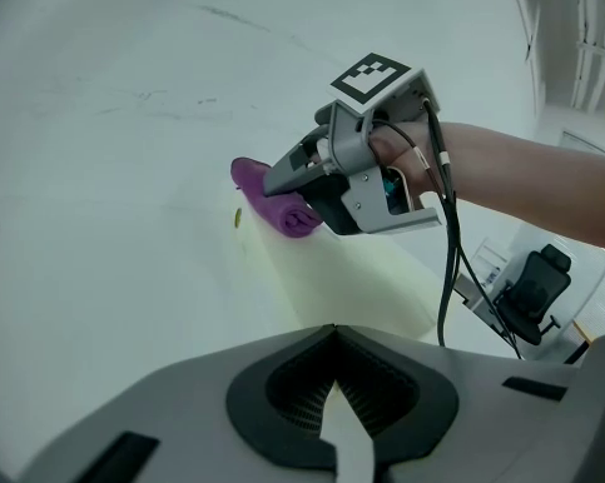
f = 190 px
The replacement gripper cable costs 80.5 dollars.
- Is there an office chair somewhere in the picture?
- Yes, a dark office chair is visible in the background on the right.
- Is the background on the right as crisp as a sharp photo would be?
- No, the background on the right looks somewhat soft and blurry.
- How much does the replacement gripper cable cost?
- The replacement gripper cable costs 80.5 dollars.
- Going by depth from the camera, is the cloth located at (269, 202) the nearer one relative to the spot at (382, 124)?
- no
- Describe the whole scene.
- A person's arm reaches in from the right, holding a grey gripper device with a black-and-white marker on top and cables hanging from it. The device is at a rolled purple cloth over a white surface, beside a flat pale yellow shape. Another gripper fills the bottom edge, and a dark chair stands in the background.
